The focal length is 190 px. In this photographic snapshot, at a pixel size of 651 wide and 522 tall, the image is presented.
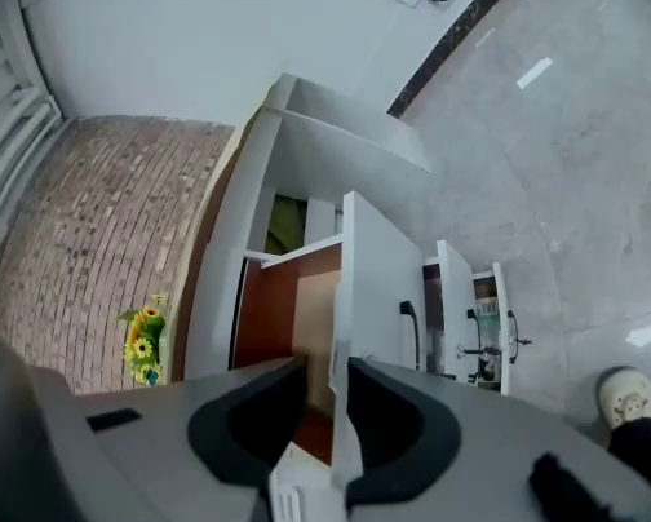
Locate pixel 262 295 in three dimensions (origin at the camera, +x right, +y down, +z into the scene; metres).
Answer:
(-0.129, 0.070, 0.387)

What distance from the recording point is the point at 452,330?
0.208 meters

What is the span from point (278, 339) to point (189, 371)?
7.30 inches

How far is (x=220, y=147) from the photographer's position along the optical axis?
1.050 meters

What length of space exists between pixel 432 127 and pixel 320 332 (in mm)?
1019

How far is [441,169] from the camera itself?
702 mm

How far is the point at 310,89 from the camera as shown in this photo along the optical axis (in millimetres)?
699

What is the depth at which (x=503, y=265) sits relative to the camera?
1.431ft

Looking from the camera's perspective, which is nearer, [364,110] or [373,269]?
[373,269]

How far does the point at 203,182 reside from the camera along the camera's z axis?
946mm

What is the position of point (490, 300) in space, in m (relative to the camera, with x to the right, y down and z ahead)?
(0.414, 0.098, 0.398)

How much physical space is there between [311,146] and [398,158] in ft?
1.130

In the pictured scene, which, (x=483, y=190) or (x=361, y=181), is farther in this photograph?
(x=361, y=181)

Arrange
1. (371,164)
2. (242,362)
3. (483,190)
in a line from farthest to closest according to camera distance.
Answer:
1. (371,164)
2. (483,190)
3. (242,362)

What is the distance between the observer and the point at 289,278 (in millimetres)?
443

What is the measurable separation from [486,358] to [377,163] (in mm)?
763

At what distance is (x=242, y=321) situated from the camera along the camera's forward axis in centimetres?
34.4

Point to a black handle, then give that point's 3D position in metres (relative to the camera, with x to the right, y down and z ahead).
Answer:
(407, 308), at (0.092, 0.053, 0.205)
